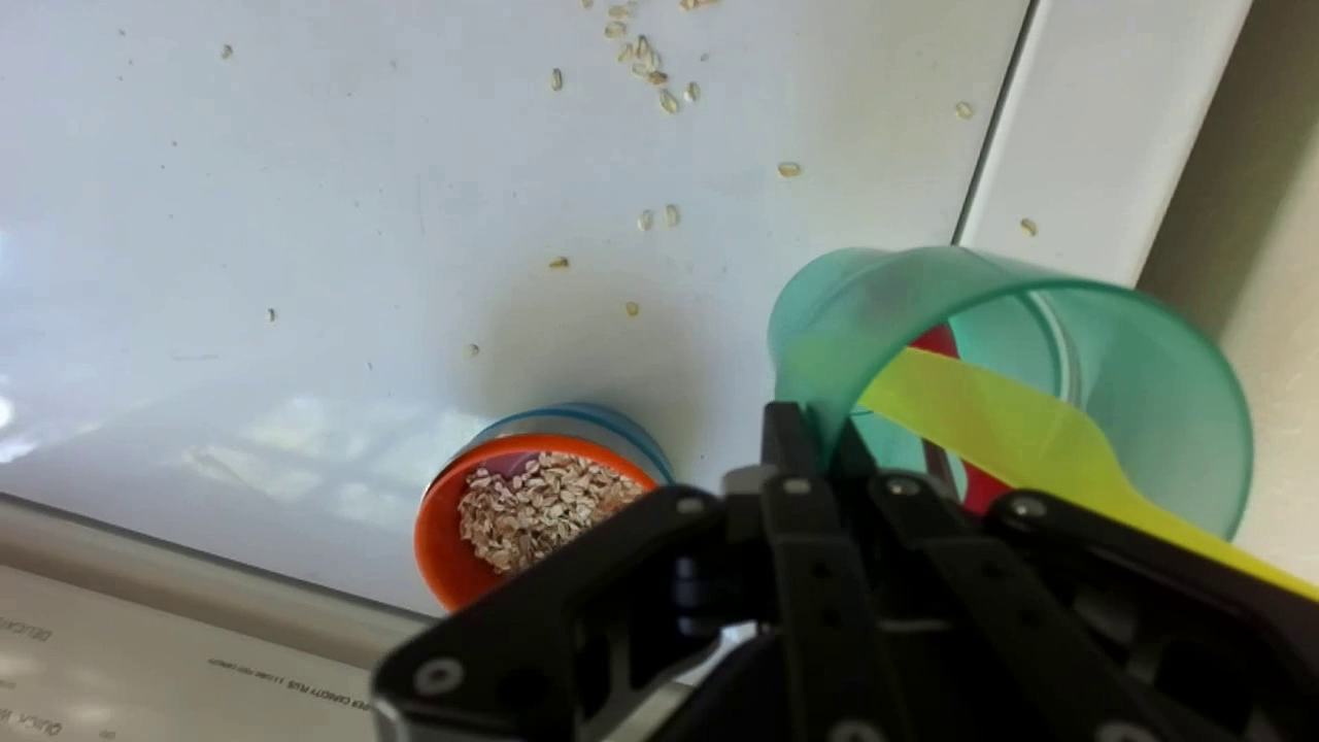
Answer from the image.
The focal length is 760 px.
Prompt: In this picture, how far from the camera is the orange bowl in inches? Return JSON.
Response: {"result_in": 13.8}

